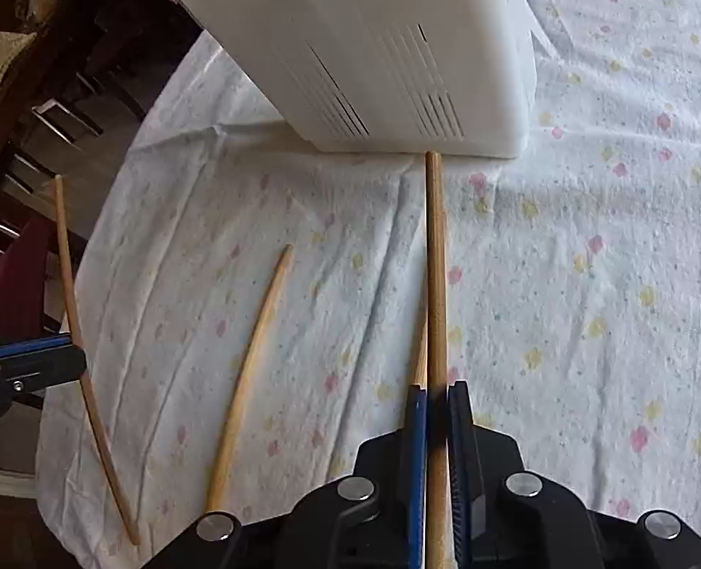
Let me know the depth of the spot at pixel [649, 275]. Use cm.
17cm
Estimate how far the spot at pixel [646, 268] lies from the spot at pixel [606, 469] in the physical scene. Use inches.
4in
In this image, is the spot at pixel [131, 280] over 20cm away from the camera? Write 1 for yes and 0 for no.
1
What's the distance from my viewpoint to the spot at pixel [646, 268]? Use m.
0.17m
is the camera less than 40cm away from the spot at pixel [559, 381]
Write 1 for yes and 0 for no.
1
